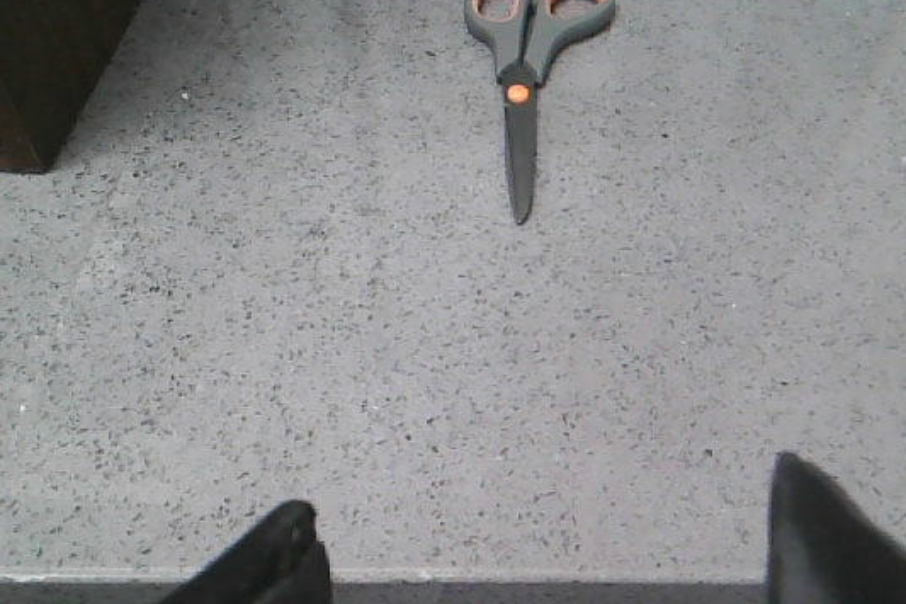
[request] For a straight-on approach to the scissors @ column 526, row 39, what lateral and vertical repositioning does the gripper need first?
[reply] 11 mm left; 57 mm up
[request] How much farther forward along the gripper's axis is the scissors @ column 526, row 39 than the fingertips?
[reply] 355 mm
